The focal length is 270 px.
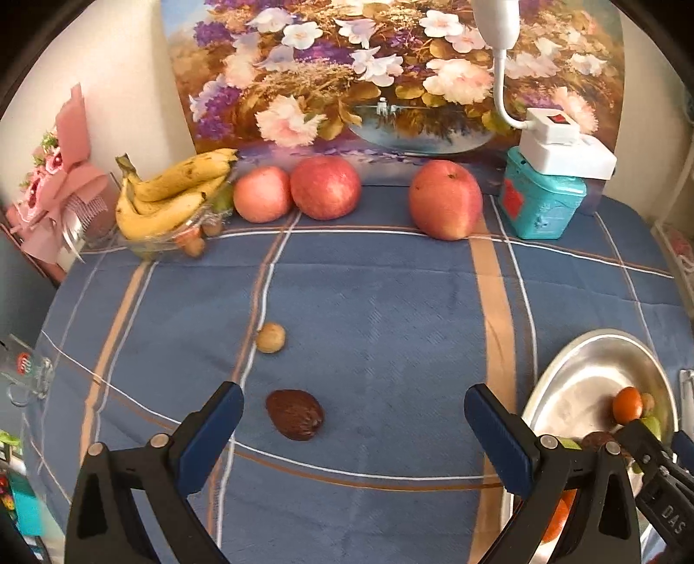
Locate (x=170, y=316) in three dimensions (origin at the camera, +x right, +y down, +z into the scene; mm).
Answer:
(-199, 13, 244)

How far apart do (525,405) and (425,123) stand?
29.3 cm

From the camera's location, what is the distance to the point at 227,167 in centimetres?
23.7

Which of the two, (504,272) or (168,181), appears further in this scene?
(168,181)

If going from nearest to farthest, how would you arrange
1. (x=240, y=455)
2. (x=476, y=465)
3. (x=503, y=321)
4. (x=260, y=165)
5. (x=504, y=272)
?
1. (x=476, y=465)
2. (x=240, y=455)
3. (x=503, y=321)
4. (x=504, y=272)
5. (x=260, y=165)

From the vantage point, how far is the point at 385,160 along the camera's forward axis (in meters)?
0.283

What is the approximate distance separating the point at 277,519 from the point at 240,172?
0.362 metres

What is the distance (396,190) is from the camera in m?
0.303

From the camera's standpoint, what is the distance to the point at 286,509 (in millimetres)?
146

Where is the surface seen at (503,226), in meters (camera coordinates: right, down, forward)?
(0.172, -0.088, 0.257)

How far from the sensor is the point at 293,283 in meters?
0.242

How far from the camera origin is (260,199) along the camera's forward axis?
10.47 inches

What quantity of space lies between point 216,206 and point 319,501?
312mm

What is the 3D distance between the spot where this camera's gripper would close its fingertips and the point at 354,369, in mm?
67

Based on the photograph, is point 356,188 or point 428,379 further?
point 356,188

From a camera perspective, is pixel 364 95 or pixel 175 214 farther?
pixel 175 214

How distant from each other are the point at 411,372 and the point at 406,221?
6.30 inches

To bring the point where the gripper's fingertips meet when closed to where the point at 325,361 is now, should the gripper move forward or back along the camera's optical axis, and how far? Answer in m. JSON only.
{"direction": "forward", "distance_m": 0.072}

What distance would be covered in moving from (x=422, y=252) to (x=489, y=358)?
116mm

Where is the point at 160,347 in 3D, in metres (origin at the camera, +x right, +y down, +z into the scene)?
(-0.201, 0.045, 0.226)

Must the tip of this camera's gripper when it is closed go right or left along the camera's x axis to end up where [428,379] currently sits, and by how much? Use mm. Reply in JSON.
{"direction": "right", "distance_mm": 57}

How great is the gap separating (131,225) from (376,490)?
0.395 metres

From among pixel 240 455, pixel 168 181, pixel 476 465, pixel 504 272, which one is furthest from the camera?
pixel 168 181

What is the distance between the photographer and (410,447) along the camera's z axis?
163 millimetres

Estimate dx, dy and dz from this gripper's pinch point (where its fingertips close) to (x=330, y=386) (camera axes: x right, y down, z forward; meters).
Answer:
(-0.015, 0.026, 0.061)

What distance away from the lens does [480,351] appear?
0.610ft

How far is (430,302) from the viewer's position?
0.700ft
